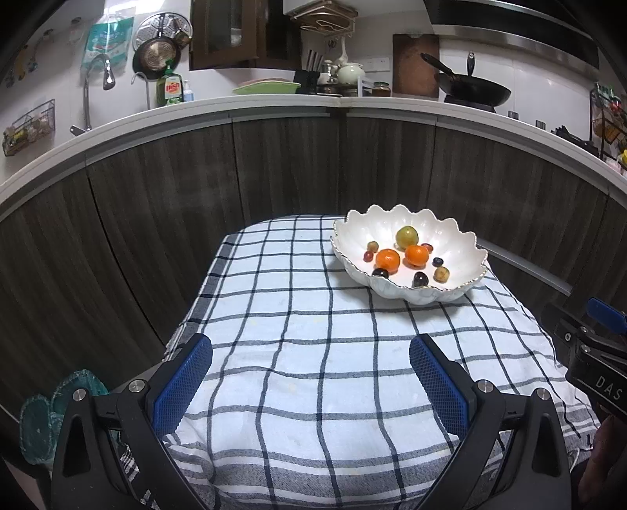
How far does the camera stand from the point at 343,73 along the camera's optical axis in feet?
3.243

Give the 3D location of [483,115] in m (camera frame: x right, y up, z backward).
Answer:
(0.458, 0.399, -0.421)

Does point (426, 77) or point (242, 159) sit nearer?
point (242, 159)

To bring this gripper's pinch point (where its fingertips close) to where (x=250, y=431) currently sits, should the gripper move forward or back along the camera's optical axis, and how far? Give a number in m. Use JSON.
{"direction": "forward", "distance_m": 0.066}

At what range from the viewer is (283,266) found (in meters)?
0.439

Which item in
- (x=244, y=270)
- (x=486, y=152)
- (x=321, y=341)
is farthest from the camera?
(x=486, y=152)

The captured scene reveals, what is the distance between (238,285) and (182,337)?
137 millimetres

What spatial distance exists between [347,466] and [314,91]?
1.465 meters

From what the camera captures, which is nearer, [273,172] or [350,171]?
[273,172]

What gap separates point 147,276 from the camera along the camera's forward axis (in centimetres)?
54.0

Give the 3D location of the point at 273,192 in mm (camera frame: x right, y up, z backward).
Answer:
(-120, 235, -742)

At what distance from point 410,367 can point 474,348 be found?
106 mm

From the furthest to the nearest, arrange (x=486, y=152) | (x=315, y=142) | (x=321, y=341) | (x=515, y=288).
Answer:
(x=315, y=142), (x=515, y=288), (x=486, y=152), (x=321, y=341)

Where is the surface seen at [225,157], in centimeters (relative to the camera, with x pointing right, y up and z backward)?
(-23.0, 29.4, -57.7)

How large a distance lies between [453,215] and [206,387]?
77.0cm

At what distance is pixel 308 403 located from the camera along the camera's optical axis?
22.6 cm

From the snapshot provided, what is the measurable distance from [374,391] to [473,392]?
7.86 inches

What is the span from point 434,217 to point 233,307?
437 millimetres

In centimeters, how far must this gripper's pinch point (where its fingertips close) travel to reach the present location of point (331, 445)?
14.9

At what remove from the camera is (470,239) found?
1.283 ft

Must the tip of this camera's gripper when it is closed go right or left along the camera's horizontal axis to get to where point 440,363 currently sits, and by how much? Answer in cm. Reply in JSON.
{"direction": "right", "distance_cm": 5.1}

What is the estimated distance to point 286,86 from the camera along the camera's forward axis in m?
0.842

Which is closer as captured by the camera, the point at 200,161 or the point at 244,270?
the point at 244,270

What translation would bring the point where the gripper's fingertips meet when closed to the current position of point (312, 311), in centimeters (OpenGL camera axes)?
(0.2, -3.1, -21.6)

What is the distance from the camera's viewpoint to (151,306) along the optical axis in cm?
57.7

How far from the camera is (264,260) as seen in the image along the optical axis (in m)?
0.455

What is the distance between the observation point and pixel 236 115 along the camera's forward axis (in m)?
0.537
